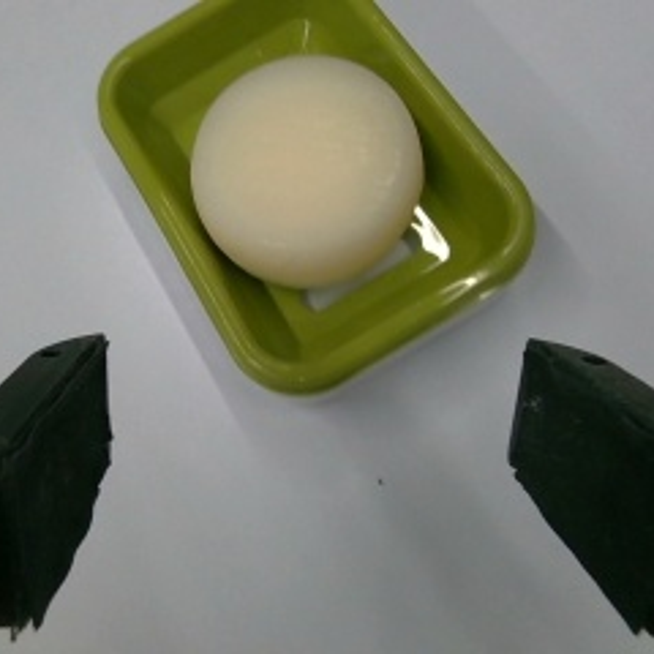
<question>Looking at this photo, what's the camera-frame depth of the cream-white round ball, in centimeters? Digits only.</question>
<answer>16.3</answer>
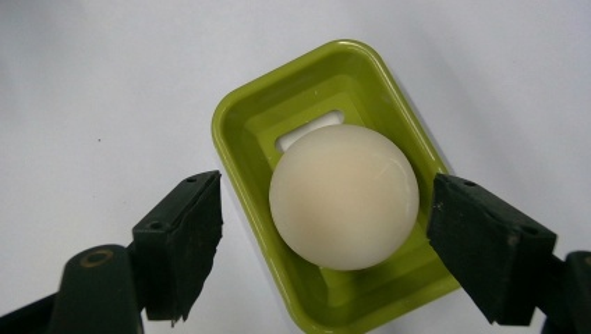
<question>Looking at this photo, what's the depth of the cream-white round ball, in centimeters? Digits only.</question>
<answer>13.0</answer>
